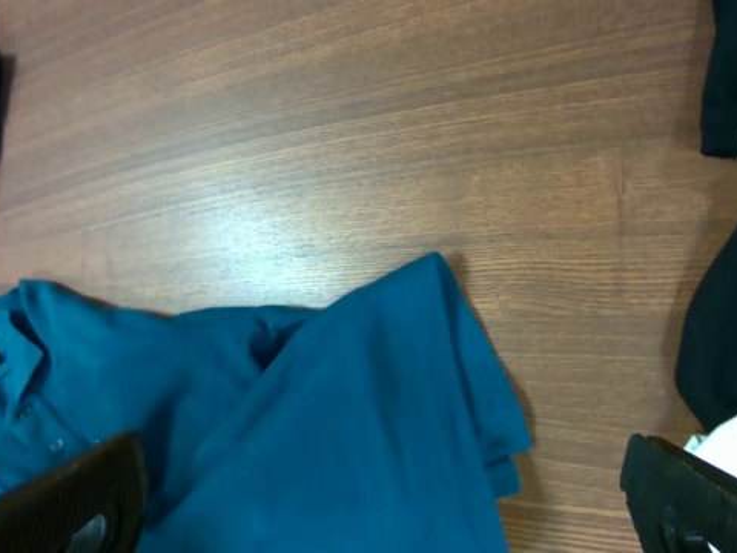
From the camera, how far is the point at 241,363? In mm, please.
392 mm.
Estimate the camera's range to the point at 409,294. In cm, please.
32.9 cm.
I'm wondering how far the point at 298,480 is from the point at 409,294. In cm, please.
14.7 cm.
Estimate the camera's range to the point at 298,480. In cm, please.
34.1 cm.
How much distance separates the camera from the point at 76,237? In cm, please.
50.4 cm.
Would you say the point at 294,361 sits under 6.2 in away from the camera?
No.
